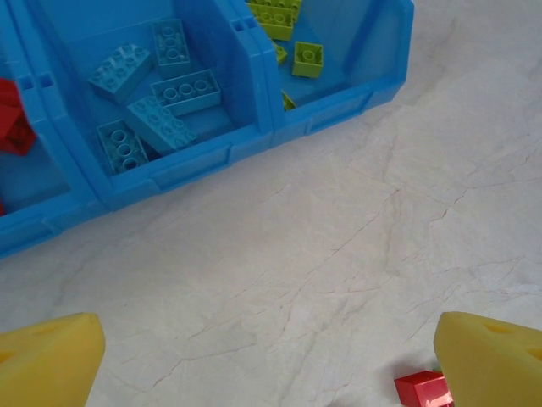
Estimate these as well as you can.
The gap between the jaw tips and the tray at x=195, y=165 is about 211 mm.
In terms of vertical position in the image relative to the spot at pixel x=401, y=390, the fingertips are further up.
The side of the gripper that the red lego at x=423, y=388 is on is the right.
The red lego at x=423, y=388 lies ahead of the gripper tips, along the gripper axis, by 97 mm.
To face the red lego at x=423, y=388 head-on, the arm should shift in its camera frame down.
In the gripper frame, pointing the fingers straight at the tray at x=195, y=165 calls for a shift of 61 mm left and 22 mm down.
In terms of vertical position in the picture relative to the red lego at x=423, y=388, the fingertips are further up.
